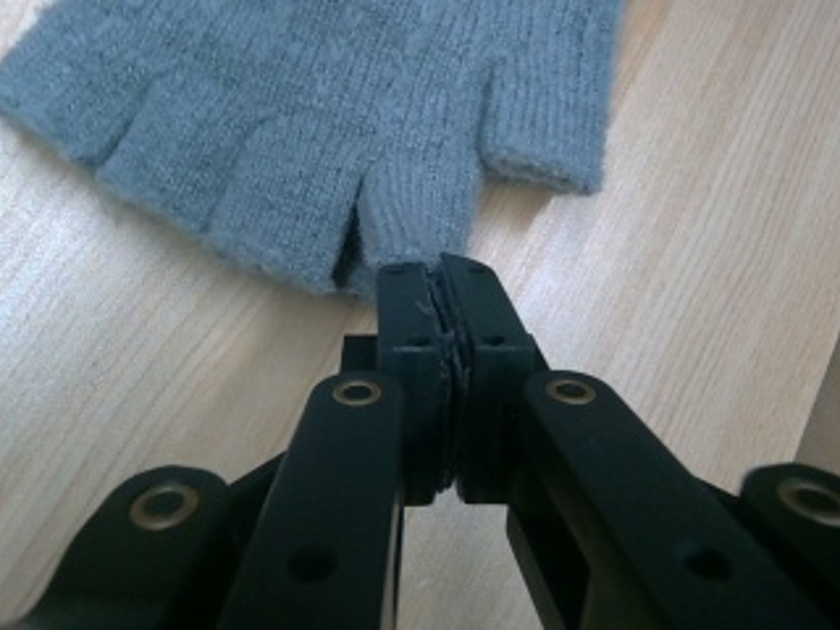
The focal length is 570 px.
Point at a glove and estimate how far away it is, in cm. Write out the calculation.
Location: (339, 119)
Edges: (56, 147), (602, 147)
Size in the image = 602 - 56 = 546 px
Real size ≈ 11.5 cm
Depth = focal length · real size / size in the image = 570 · 11.5 / 546 = 12.0 cm
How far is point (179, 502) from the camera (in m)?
0.060
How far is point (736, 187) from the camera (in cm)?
15.0
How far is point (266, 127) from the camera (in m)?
0.119
